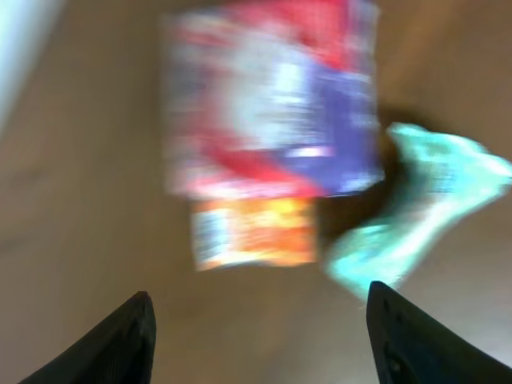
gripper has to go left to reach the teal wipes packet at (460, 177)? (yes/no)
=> no
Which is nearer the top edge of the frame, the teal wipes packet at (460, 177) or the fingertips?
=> The teal wipes packet at (460, 177) is closer to the top edge than the fingertips.
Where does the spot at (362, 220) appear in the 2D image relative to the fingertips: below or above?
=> In the 2D image, the spot at (362, 220) is above the fingertips.
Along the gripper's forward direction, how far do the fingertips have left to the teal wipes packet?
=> Still 12.6 cm.
